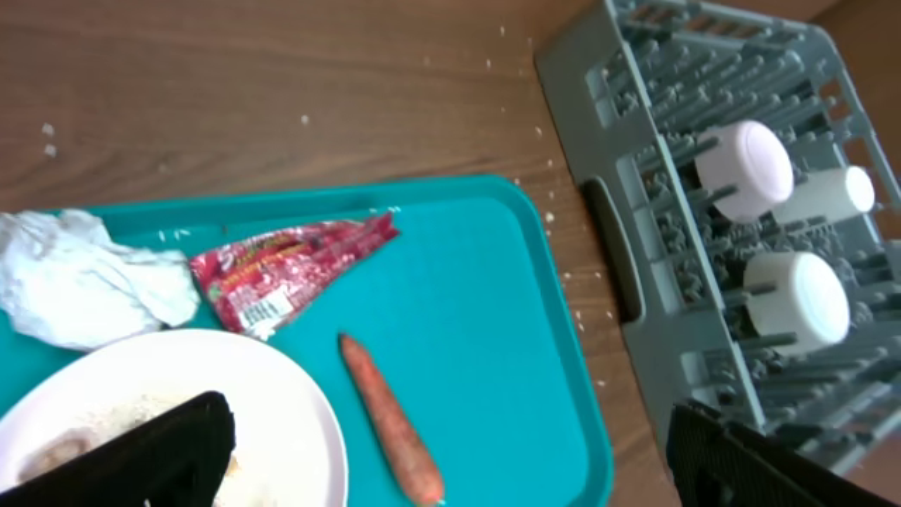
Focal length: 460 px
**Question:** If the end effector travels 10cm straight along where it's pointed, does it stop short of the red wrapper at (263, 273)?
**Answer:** Yes.

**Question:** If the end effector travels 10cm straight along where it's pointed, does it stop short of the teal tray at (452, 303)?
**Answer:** Yes.

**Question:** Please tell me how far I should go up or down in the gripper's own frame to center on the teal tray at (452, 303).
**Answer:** Move the gripper 13.1cm down.

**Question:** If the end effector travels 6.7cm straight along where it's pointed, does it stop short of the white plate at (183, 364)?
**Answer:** Yes.

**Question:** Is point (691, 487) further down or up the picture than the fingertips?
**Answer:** Point (691, 487) is further down in the picture.

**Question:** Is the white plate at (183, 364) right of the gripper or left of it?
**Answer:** Hmm, left.

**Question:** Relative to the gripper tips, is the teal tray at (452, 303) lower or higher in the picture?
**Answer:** In the picture, the teal tray at (452, 303) appears higher than the gripper tips.

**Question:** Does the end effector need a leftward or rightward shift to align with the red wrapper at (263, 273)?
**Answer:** Left for the red wrapper at (263, 273).

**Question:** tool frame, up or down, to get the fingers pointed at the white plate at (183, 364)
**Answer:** Move the gripper down.

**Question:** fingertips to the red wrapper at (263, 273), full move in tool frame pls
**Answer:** Shift 12.6cm left, 7.4cm down and 19.8cm forward.

